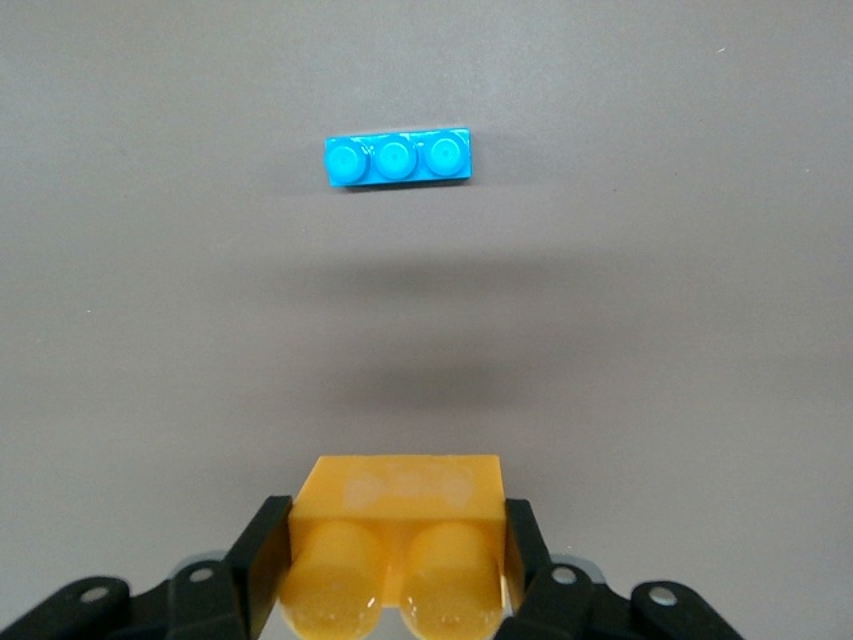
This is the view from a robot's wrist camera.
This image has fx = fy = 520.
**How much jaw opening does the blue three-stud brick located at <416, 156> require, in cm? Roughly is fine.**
3 centimeters.

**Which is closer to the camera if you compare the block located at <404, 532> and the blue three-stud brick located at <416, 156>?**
The block.

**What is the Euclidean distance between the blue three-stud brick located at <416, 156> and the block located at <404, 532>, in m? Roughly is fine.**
0.25 meters.

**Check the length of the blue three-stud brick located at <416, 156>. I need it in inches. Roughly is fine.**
4 inches.

